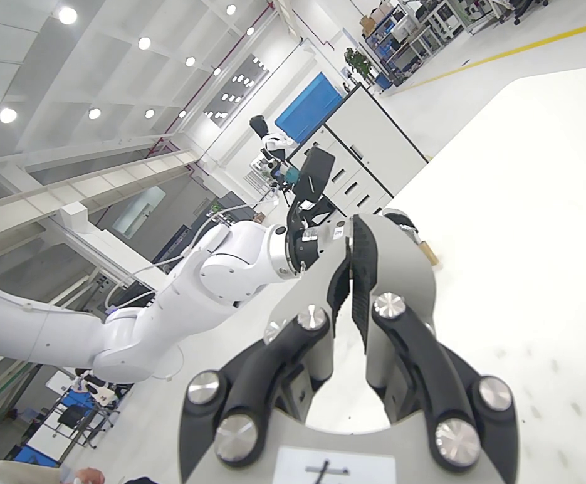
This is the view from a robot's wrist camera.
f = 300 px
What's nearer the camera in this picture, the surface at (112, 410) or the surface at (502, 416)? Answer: the surface at (502, 416)
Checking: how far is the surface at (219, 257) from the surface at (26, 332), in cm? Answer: 29.9 cm
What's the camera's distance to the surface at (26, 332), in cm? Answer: 44.8 cm
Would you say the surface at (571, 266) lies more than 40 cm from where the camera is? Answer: no
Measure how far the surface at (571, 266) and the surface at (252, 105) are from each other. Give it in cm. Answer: 703.6 cm
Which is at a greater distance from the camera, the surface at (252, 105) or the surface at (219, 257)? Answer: the surface at (252, 105)
